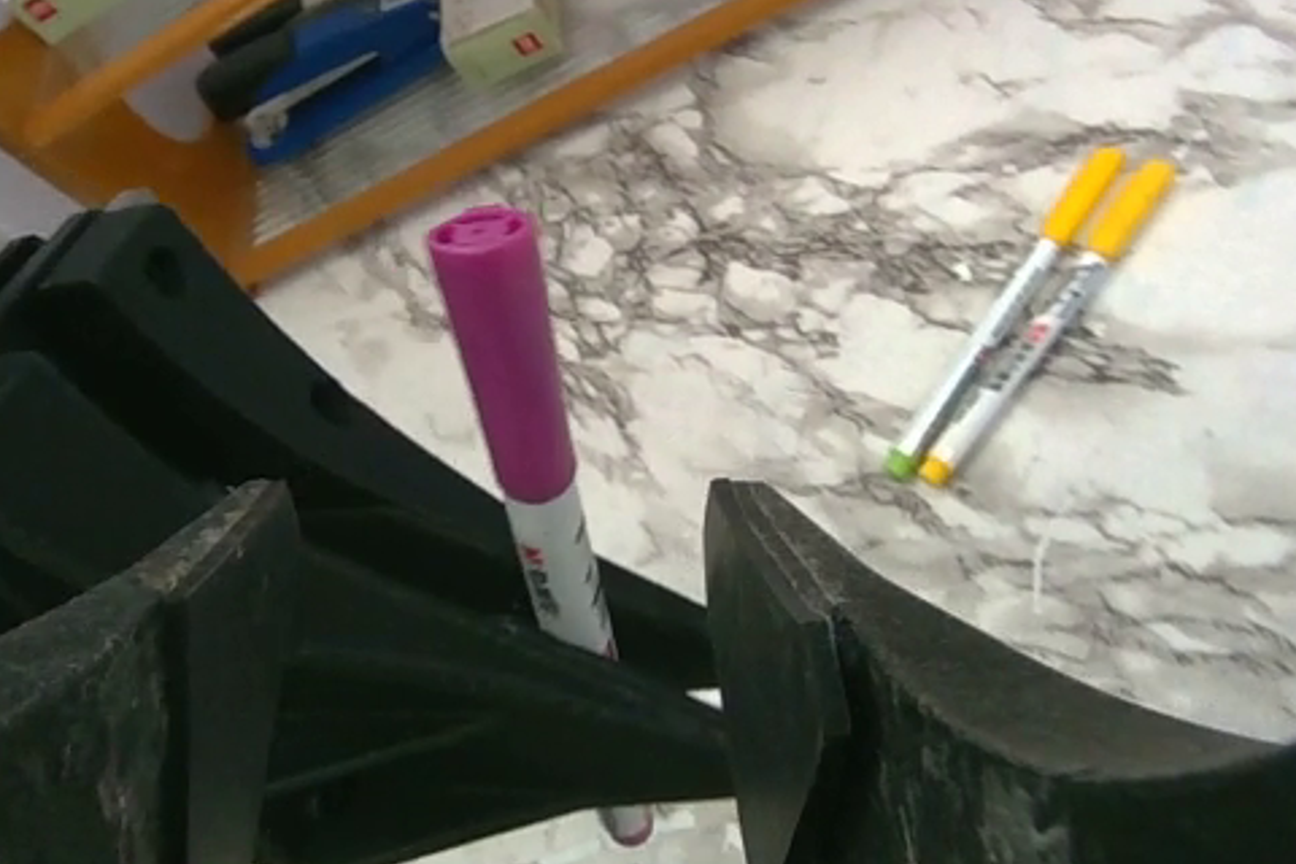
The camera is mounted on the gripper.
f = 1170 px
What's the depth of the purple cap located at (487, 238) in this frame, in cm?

12.8 cm

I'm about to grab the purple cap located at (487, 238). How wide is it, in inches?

0.4 in

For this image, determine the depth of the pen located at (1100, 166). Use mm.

427 mm

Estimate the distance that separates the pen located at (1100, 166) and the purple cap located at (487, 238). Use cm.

36.8 cm

